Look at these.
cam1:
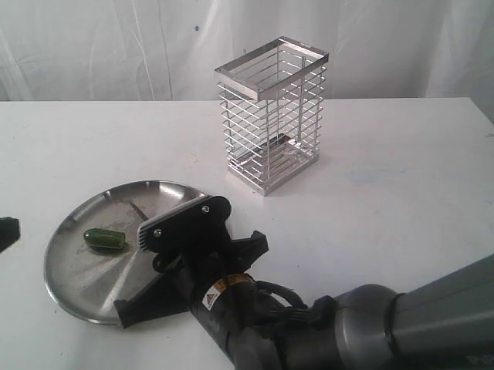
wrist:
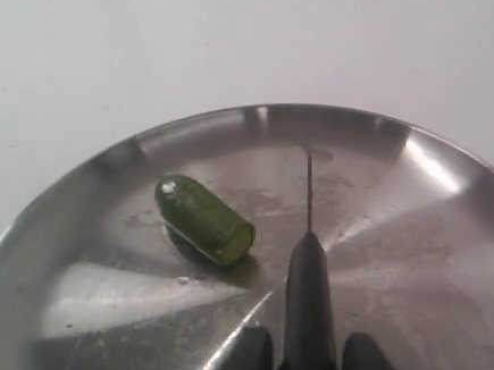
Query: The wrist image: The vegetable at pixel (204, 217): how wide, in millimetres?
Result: I'd put it at 25 millimetres.
